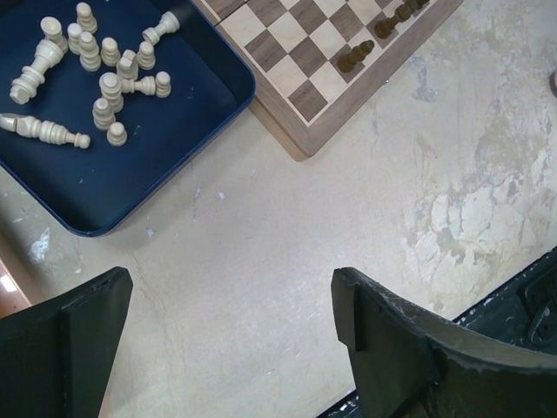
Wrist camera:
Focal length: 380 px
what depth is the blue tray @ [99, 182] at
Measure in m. 0.301 m
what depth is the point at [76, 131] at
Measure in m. 0.297 m
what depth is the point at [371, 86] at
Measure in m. 0.384 m
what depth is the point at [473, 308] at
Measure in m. 0.444 m
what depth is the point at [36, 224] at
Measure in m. 0.282 m
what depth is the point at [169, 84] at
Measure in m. 0.317 m
